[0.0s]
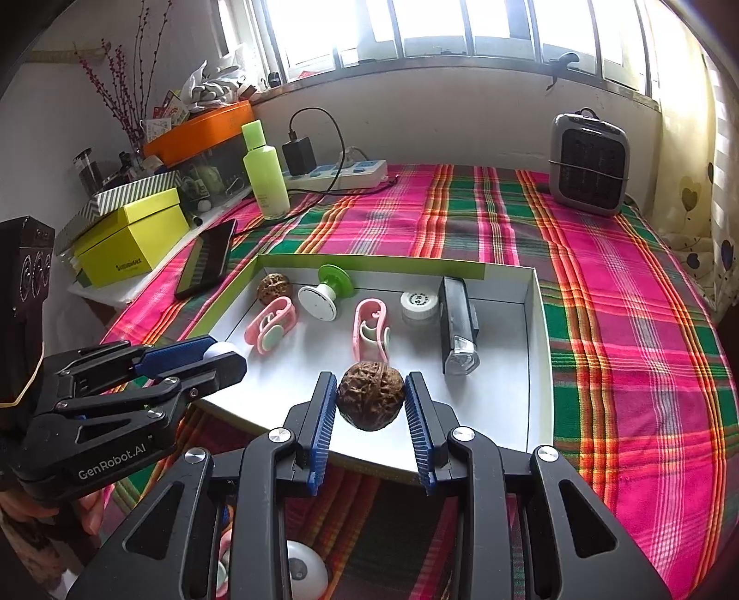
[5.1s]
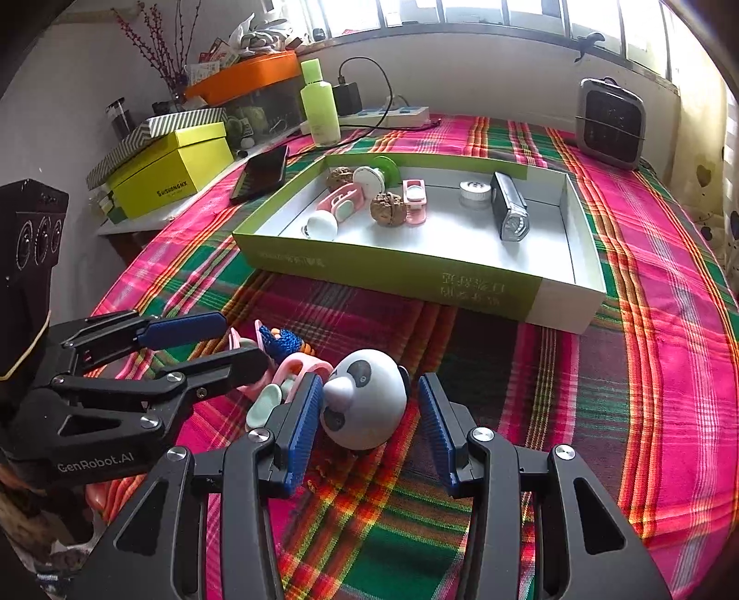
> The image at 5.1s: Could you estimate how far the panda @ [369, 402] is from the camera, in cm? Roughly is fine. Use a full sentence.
The panda @ [369, 402] is at a depth of 11 cm.
